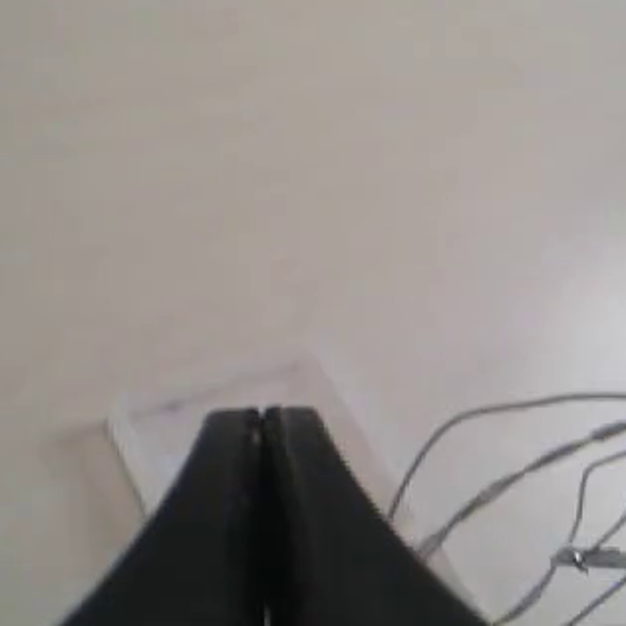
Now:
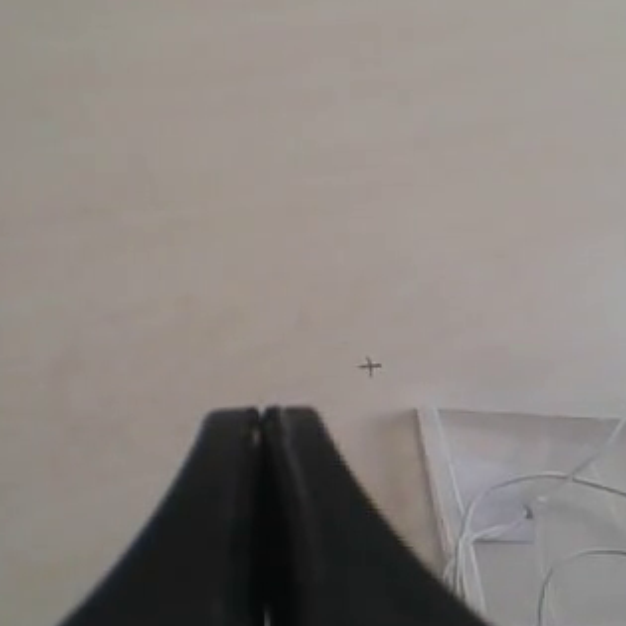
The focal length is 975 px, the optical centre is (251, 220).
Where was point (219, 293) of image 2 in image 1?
[22, 342]
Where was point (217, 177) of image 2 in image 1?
[23, 223]
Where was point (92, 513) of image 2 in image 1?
out of view
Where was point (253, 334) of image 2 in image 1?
[56, 384]
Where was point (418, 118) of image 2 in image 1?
[226, 159]
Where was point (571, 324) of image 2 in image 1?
[365, 359]
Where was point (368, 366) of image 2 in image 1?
[171, 410]
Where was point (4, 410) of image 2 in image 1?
out of view
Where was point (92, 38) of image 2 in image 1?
out of view
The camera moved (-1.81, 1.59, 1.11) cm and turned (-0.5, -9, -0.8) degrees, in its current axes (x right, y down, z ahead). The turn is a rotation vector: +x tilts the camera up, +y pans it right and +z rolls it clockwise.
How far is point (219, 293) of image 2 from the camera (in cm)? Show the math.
In image 1: (22, 342)
Lens distortion: small
Corrected for the turn = (22, 342) rotated by (0.5, 9, 0.8) degrees = (178, 328)
Disparity in x = 178 - 219 = -41 px
Pixels from centre = 178 - 251 = -73 px
Depth = (focal length × move right - pixels from centre × move ahead) / disparity = (975 × (-1.81) - (-73) × 1.11) / (-41) = (-1764.75 - (-81.03)) / (-41) = -1683.72 / (-41) = 41.1 cm
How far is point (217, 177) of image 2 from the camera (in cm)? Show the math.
In image 1: (23, 223)
Lens distortion: small
Corrected for the turn = (23, 223) rotated by (0.5, 9, 0.8) degrees = (180, 212)
Disparity in x = 180 - 217 = -37 px
Pixels from centre = 180 - 251 = -71 px
Depth = (focal length × move right - pixels from centre × move ahead) / disparity = (975 × (-1.81) - (-71) × 1.11) / (-37) = (-1764.75 - (-78.81)) / (-37) = -1685.94 / (-37) = 45.6 cm
